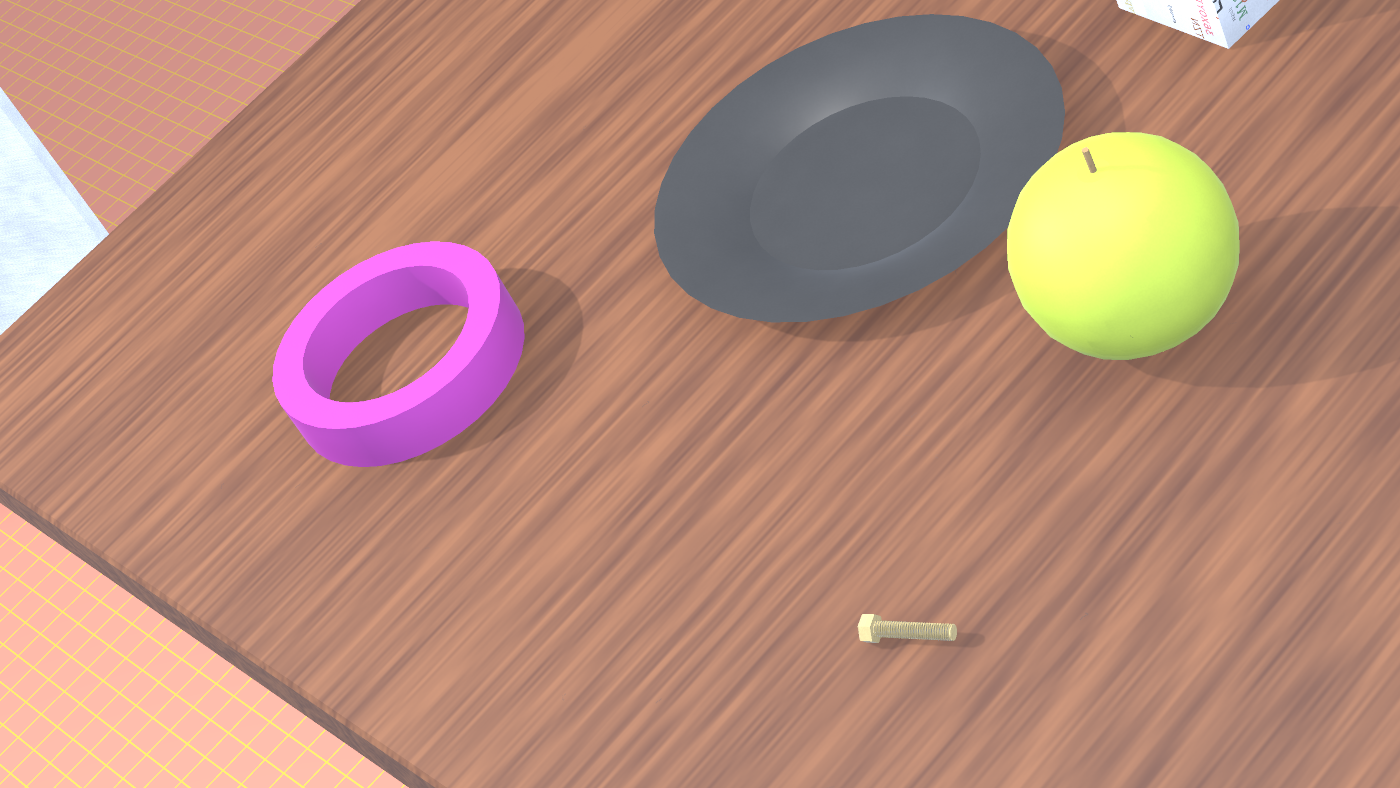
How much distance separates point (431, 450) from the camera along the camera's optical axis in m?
1.10

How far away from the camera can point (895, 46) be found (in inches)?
44.96

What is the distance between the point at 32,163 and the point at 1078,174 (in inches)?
58.22

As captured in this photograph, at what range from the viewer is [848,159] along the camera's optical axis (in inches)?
43.98

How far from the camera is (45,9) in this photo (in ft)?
10.69

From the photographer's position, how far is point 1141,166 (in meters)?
0.94

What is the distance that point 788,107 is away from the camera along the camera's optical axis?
1.15 metres

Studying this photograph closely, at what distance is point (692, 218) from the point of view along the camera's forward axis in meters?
1.12

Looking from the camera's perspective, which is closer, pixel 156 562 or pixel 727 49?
pixel 156 562

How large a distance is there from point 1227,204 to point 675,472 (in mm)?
232

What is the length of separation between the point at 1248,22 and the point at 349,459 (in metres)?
0.40

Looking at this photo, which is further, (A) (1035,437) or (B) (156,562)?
(B) (156,562)

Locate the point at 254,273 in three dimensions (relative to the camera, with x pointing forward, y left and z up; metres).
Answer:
(1.229, 0.201, 0.054)

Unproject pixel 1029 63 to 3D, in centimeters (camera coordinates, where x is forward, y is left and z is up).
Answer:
(109.8, -13.3, 13.3)

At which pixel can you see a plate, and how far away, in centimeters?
(857,168), 111.1 centimeters

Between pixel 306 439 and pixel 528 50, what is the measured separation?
0.790 feet

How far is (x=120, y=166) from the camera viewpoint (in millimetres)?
2959

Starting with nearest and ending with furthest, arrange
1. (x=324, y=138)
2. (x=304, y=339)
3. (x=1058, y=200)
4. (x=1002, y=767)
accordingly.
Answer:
1. (x=1002, y=767)
2. (x=1058, y=200)
3. (x=304, y=339)
4. (x=324, y=138)
